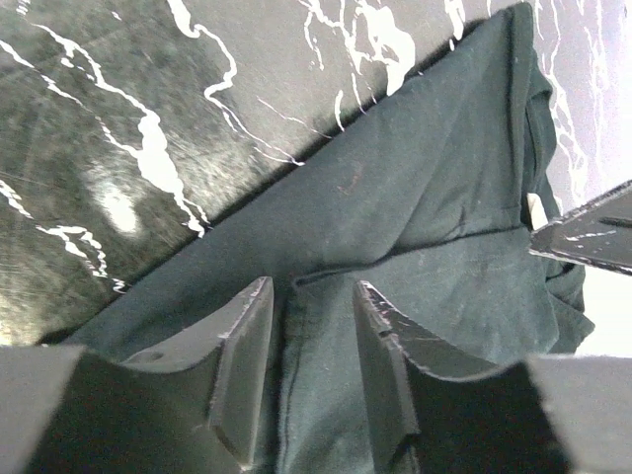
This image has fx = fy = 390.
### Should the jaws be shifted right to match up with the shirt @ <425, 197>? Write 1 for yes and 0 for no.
1

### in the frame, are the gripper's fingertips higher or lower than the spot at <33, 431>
Higher.

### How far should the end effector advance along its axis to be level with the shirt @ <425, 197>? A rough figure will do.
6 centimeters.

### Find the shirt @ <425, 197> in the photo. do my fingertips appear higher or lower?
Lower.

